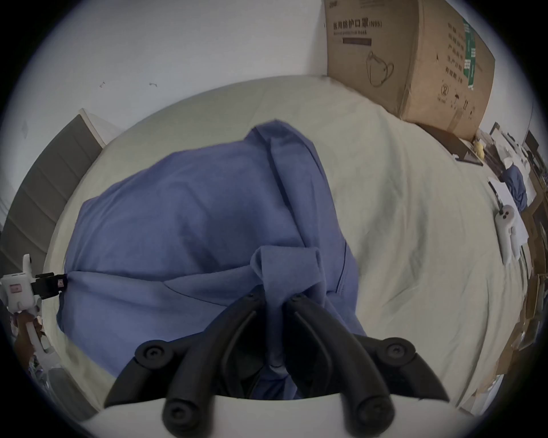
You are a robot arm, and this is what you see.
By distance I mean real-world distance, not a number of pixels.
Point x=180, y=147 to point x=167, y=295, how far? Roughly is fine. 11 in.
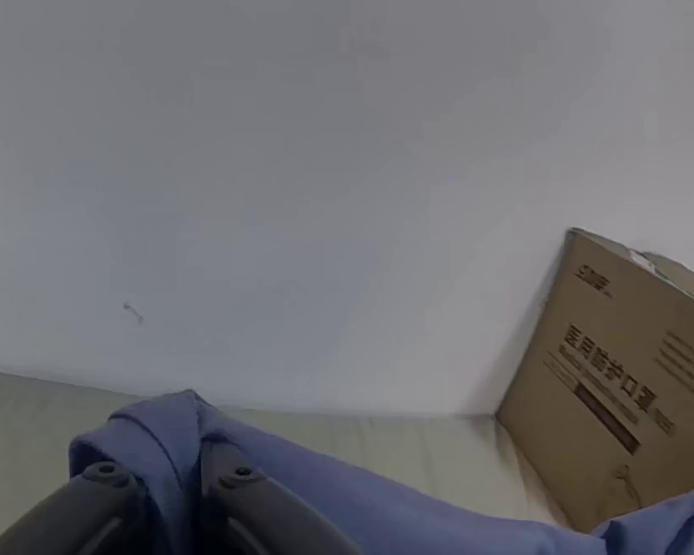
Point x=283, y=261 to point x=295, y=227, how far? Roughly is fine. 3 in.
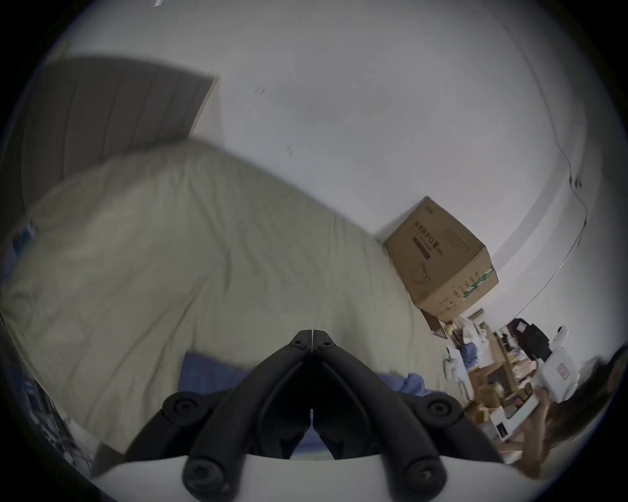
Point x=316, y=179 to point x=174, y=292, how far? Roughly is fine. 39 in.
